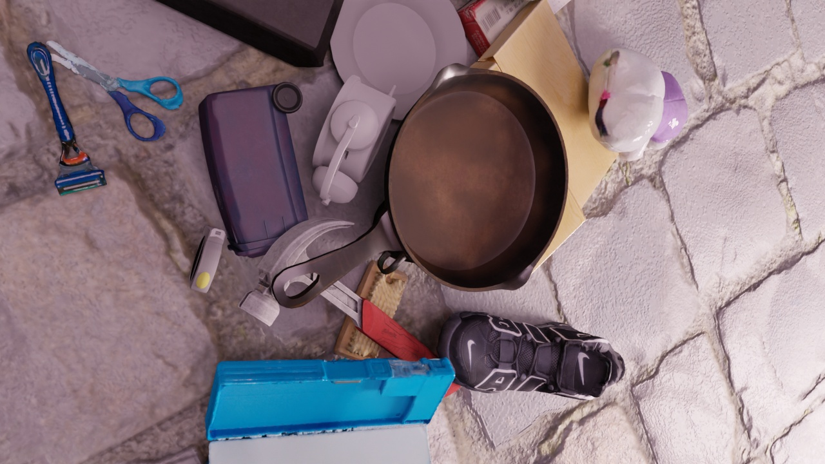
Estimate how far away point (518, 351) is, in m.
0.653
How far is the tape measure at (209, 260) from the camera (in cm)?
59.2
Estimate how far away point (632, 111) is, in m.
0.735
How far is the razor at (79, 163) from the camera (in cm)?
55.5
